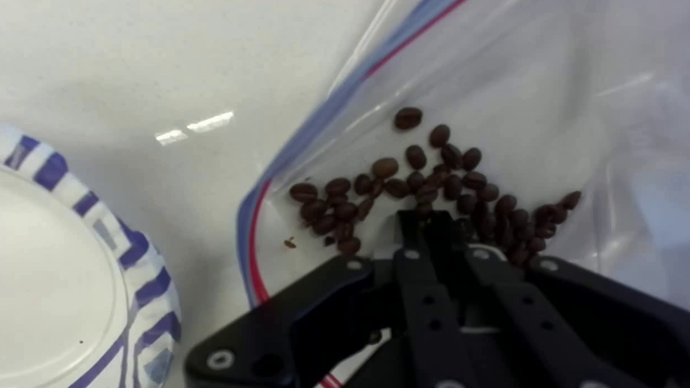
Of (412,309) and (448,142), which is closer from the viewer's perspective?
(412,309)

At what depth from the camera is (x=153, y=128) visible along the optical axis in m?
0.144

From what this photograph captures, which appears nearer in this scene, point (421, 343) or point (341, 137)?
point (421, 343)

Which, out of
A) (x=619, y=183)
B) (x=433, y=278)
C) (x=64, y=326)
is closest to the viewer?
(x=433, y=278)

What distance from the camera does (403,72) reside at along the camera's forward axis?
0.501 ft

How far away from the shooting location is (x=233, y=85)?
144mm

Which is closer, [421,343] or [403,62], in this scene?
[421,343]

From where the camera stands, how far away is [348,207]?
0.164 meters

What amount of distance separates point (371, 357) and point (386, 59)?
0.105 metres

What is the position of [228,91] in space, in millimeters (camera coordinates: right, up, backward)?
(-41, 36, -144)

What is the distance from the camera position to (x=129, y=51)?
0.135 m

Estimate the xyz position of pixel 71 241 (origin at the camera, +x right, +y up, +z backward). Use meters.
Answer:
(-0.101, -0.018, -0.151)

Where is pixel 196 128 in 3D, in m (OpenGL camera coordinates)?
(-0.053, 0.023, -0.147)

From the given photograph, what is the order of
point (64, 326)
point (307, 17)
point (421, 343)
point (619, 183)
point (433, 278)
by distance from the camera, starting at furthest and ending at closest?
point (619, 183) → point (64, 326) → point (307, 17) → point (433, 278) → point (421, 343)

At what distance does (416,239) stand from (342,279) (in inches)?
1.46

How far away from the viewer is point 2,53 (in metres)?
0.129

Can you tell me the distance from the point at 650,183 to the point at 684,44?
0.201 ft

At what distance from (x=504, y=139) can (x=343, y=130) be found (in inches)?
2.68

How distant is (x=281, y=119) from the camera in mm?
151

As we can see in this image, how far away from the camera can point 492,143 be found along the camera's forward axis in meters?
0.169

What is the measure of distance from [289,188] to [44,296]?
0.102 m

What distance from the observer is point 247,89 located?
0.477 feet

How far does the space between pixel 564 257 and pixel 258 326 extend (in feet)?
0.537
